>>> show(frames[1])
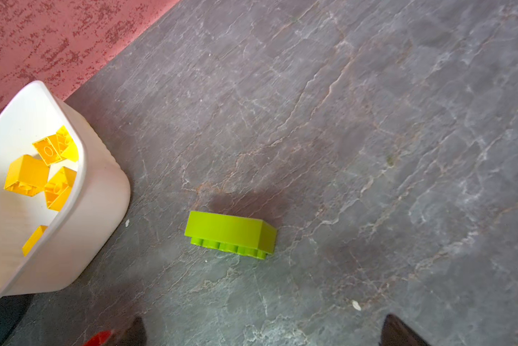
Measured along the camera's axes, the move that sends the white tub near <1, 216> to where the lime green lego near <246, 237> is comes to 31 cm to the right, 0 cm down and 13 cm back.
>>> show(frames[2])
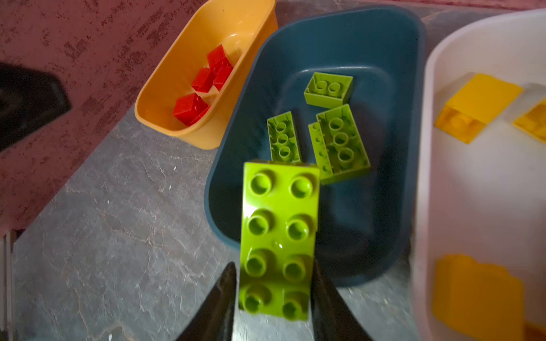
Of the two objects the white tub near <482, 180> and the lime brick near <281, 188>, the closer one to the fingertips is the lime brick.
